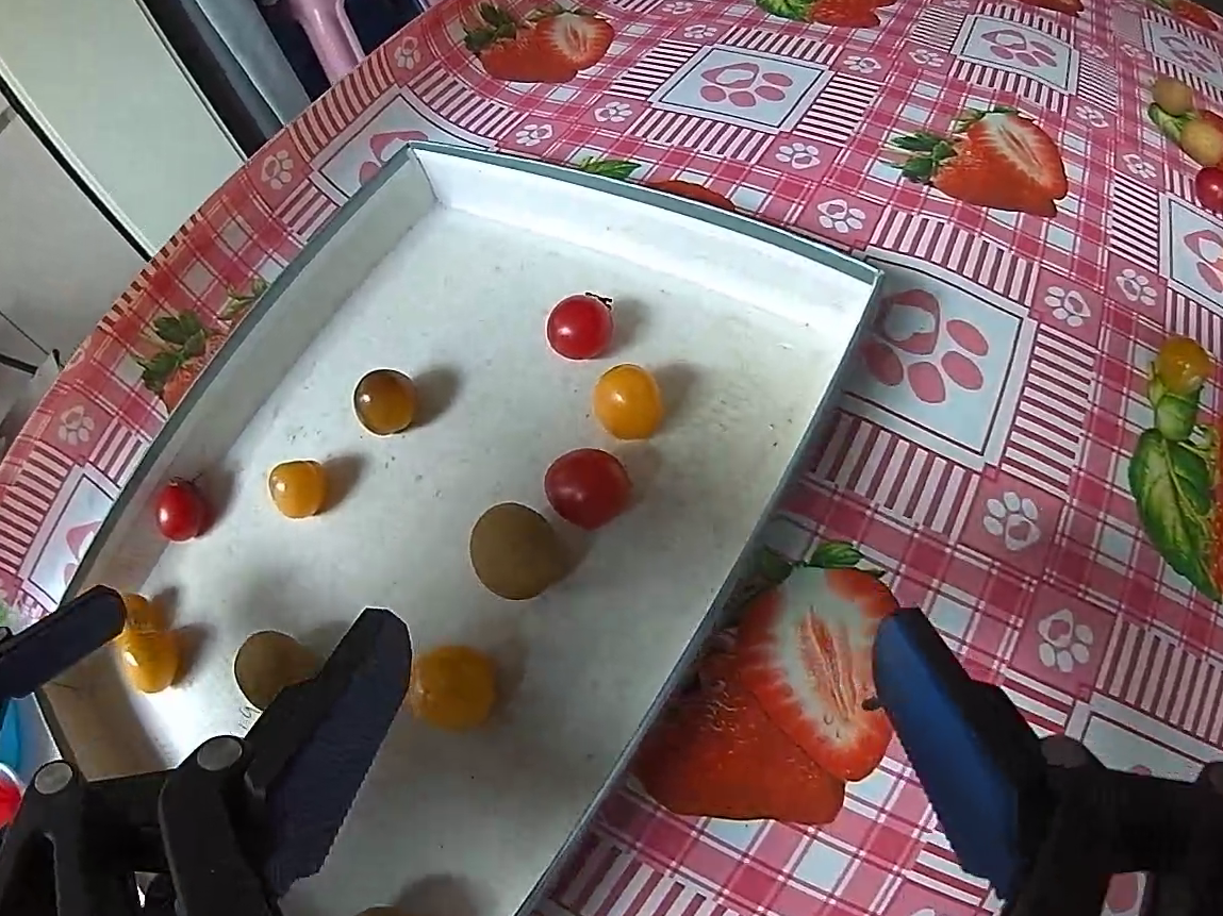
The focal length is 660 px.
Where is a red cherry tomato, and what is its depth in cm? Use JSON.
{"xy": [588, 486], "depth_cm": 17.9}
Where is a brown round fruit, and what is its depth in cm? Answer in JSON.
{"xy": [516, 553], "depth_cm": 16.9}
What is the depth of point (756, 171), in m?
0.26
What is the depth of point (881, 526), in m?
0.18
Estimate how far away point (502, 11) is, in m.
0.32
